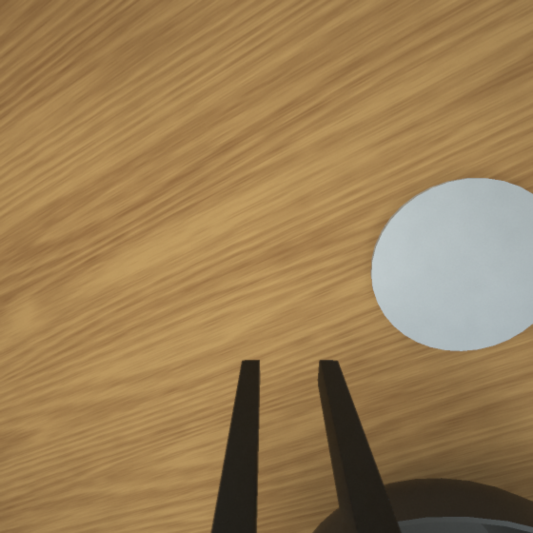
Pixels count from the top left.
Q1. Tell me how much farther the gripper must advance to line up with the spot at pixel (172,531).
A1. ~6.5 cm

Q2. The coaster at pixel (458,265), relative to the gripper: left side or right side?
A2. right

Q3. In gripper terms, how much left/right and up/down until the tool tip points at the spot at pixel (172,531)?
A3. 8.0 cm left, 21.4 cm down

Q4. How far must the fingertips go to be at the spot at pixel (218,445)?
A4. ~15.2 cm

